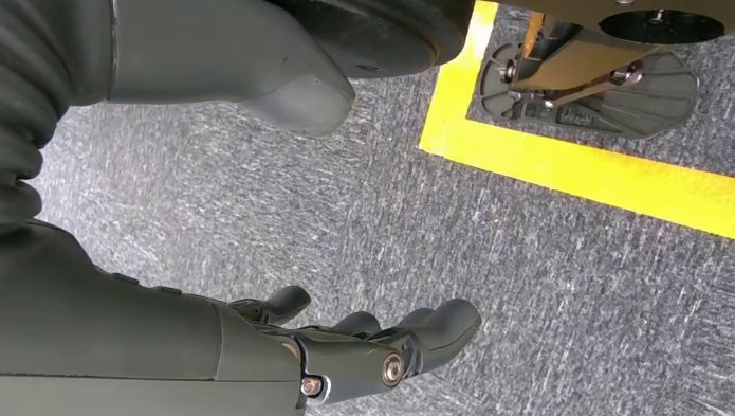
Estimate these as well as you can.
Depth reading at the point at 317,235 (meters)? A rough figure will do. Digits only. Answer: 0.68
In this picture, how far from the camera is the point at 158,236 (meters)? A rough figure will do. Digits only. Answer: 0.88
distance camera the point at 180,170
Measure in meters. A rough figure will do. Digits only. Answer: 0.85
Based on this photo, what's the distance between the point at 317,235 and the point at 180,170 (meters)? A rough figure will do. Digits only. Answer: 0.34
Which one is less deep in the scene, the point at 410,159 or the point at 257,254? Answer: point at 410,159
